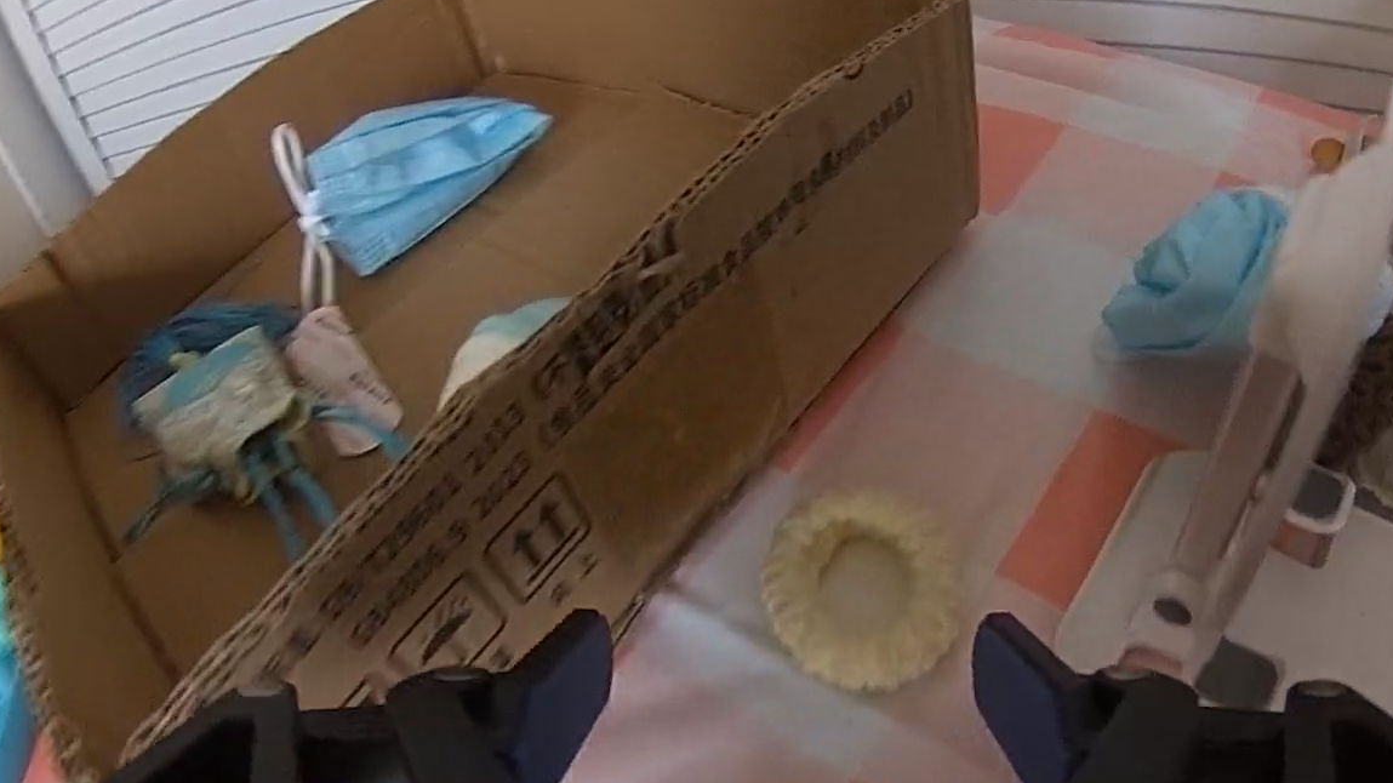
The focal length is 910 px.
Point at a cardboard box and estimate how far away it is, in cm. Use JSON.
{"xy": [754, 161], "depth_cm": 16.6}
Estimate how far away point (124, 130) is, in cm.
64.7
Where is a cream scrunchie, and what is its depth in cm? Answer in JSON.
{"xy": [896, 653], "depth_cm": 17.7}
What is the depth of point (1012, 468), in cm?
21.1
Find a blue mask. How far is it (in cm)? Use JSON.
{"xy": [383, 183], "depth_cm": 26.4}
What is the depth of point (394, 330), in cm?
24.7
